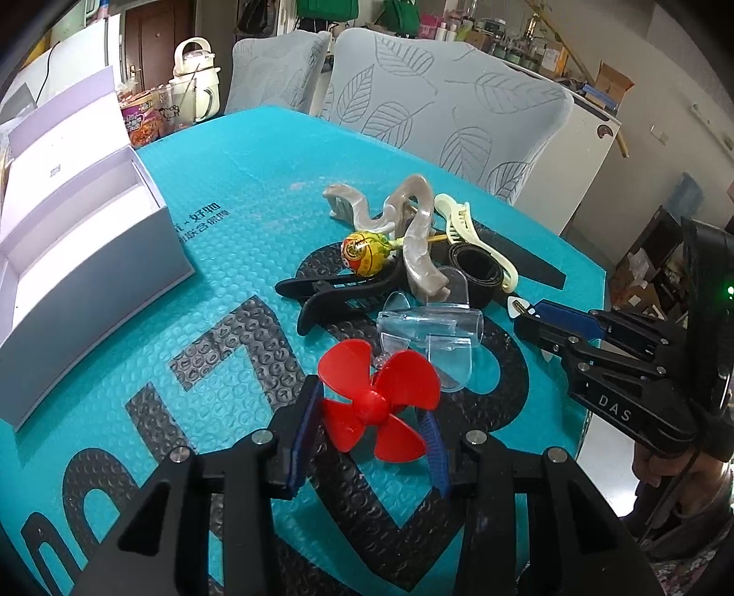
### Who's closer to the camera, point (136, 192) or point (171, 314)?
point (171, 314)

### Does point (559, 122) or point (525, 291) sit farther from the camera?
point (559, 122)

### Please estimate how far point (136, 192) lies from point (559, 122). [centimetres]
56.4 cm

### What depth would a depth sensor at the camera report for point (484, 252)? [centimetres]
18.3 cm

